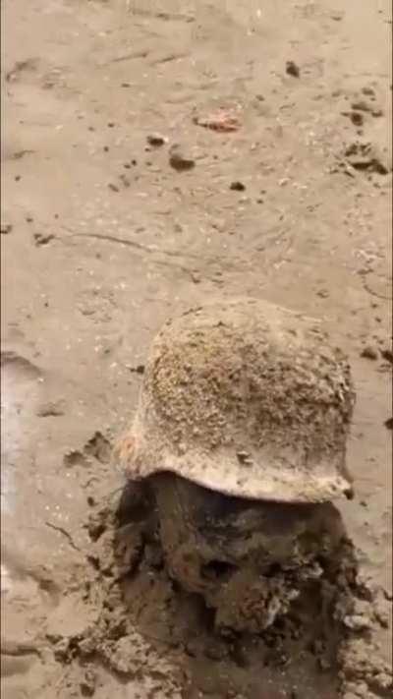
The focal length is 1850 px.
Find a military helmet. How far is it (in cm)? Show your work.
Pixel: (245, 404)
Opposite edges: (142, 386), (349, 424)
Apparent size = sqrt((349 - 142)**2 + (424 - 386)**2) = 210 px
Real size ~ 24.5 cm
Distance from the camera = focal length * real size / apparent size = 1850 * 24.5 / 210 = 215.8 cm
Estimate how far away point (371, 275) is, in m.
2.669
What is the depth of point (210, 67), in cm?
190.5
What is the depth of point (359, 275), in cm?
265.7
